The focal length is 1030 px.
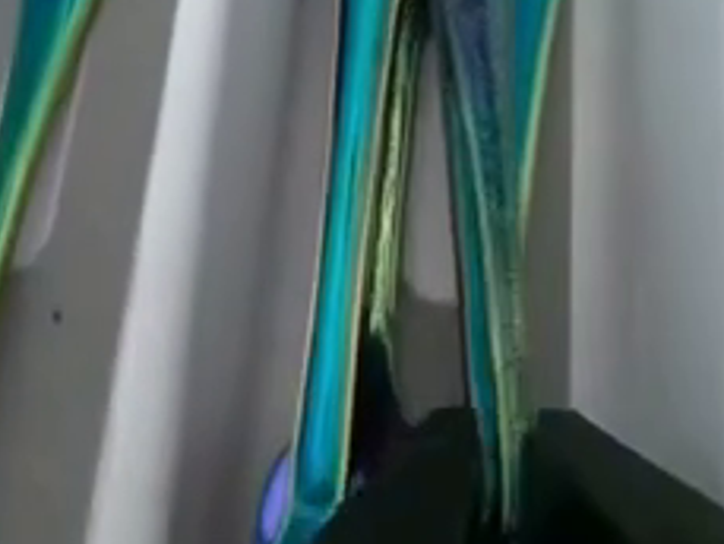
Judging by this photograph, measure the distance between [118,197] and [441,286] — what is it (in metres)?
0.046

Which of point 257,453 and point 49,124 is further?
point 49,124

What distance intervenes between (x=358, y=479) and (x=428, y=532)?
47 mm

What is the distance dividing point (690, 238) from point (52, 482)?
87 millimetres

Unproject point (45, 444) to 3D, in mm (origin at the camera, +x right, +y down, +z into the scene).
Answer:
(-40, 22, 130)

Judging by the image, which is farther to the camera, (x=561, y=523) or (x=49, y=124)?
(x=49, y=124)

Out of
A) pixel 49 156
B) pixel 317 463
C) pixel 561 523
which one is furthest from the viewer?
pixel 49 156

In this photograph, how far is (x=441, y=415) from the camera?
0.101m

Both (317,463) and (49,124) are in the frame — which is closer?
(317,463)

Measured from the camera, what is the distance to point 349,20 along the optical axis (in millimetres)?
138

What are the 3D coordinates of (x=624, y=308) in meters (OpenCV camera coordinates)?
(0.034, 0.005, 0.132)

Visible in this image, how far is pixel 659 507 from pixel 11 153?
100 mm

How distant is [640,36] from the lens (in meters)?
0.144

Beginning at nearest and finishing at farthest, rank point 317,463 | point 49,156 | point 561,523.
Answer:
1. point 561,523
2. point 317,463
3. point 49,156

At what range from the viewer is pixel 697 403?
126 mm

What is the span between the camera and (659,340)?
0.130 metres

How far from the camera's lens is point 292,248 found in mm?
131

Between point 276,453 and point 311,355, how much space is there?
0.041ft

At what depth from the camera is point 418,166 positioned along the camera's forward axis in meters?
0.136

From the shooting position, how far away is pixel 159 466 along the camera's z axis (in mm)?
102

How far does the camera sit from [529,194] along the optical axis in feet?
0.439

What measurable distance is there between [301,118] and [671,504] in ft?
0.252

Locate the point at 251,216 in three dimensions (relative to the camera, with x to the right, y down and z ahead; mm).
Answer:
(-13, -7, 125)
